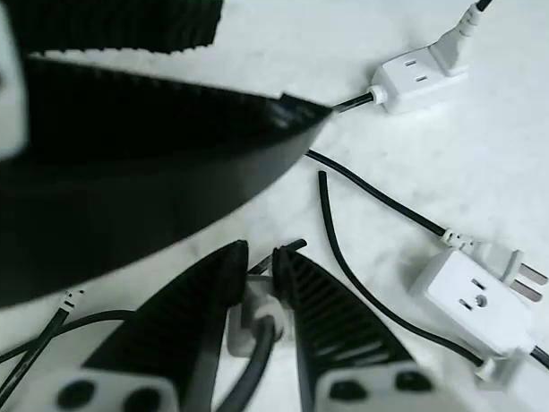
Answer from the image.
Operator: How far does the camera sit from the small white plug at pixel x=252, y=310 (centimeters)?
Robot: It's about 11.9 centimeters away.
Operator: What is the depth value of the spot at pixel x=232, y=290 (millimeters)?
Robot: 117 millimeters.
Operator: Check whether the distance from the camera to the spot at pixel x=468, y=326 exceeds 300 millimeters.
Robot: no
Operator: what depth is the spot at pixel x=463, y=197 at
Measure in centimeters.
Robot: Roughly 22.4 centimeters from the viewpoint.
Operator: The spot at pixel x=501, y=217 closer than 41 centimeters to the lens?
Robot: yes
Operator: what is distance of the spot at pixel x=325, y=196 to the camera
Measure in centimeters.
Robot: The camera is 21.6 centimeters from the spot at pixel x=325, y=196.
